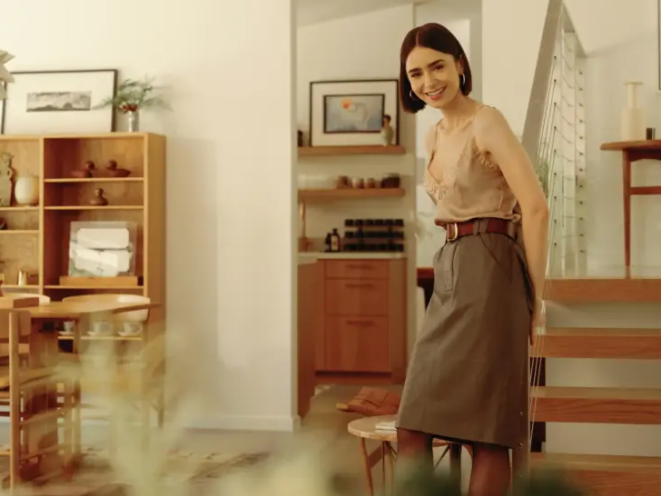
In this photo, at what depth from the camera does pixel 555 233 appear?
4.99m

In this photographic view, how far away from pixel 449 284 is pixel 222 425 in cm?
407

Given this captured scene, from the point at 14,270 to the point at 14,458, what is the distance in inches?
100

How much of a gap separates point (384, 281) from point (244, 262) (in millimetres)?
2551

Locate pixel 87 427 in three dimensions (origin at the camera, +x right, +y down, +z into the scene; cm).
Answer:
(-14, 10, 62)

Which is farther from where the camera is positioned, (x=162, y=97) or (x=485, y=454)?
(x=162, y=97)

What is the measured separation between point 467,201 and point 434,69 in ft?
1.10

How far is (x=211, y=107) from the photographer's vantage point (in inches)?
260

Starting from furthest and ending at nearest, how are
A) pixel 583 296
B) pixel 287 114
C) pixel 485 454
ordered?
pixel 287 114
pixel 583 296
pixel 485 454

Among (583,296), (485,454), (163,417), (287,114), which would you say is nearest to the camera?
(163,417)

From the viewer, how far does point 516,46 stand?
20.0 feet

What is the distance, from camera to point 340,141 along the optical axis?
30.6 ft

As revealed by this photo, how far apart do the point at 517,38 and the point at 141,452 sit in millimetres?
5933

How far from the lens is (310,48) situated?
31.0 ft

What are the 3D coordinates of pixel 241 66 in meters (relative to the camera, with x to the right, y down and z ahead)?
(-0.55, -1.12, 6.54)

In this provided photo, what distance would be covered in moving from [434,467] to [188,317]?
19.9ft

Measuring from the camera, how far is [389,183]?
9169 mm

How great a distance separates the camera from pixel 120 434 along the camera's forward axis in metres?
0.43

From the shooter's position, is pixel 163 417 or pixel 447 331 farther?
pixel 447 331

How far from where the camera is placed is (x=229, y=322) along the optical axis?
660cm

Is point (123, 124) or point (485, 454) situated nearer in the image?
point (485, 454)

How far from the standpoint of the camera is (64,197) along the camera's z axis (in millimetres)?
6984

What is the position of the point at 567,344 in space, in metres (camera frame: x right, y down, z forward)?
(0.82, 0.33, 3.69)
